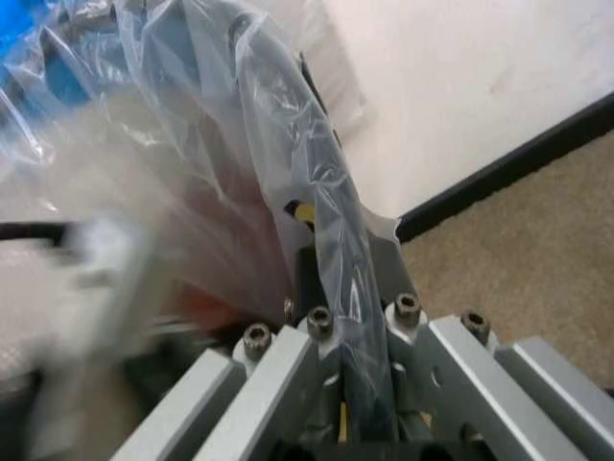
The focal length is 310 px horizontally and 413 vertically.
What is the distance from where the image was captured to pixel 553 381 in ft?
0.209

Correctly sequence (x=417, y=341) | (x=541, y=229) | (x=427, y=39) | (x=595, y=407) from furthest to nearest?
1. (x=541, y=229)
2. (x=427, y=39)
3. (x=417, y=341)
4. (x=595, y=407)

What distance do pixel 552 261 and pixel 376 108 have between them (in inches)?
11.80

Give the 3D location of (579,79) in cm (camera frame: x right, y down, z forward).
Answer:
(39.1, -16.2, 43.3)

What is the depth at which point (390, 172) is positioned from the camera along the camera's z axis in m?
0.484

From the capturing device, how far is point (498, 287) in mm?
458

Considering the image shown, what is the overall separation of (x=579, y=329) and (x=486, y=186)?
198 mm

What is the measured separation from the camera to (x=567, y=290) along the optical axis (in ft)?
1.353

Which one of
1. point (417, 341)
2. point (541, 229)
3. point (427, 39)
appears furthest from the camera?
point (541, 229)

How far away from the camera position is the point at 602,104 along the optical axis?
456 mm

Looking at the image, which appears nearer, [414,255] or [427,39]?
[427,39]

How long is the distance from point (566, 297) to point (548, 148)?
0.596 ft

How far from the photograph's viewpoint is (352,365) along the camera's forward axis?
8.7 cm

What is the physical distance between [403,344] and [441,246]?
1.617 ft

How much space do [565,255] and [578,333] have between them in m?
0.086

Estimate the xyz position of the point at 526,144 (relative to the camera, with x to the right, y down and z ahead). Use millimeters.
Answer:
(349, -104, 481)

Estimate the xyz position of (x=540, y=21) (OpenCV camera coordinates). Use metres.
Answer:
(0.297, -0.198, 0.384)

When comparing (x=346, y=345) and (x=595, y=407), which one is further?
(x=346, y=345)

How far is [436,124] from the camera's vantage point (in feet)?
1.464

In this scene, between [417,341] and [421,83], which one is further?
[421,83]

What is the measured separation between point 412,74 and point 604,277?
0.319 meters

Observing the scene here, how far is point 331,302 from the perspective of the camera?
9.3cm

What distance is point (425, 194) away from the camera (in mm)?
517
